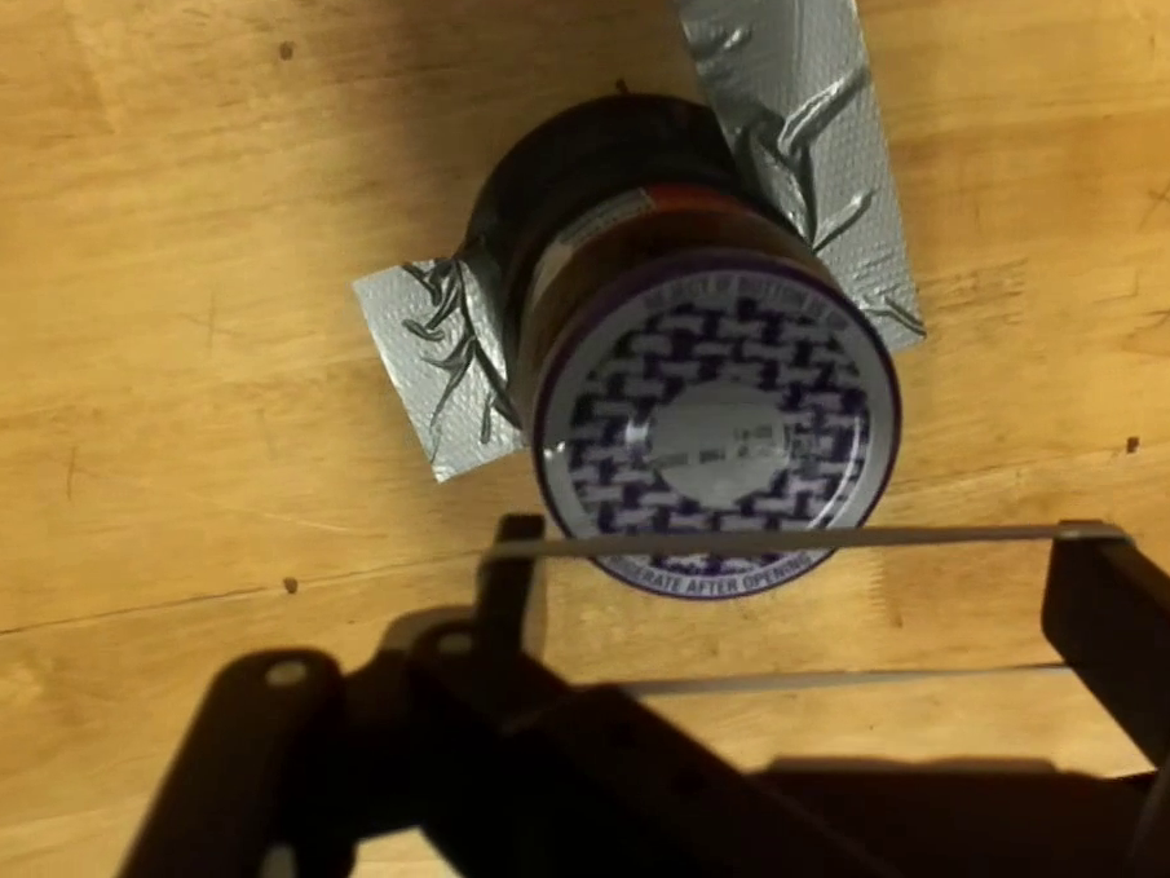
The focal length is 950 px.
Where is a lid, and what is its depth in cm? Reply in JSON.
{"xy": [716, 395], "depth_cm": 17.7}
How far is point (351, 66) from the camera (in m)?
0.260
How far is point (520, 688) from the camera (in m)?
0.106
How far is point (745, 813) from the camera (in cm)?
8.0
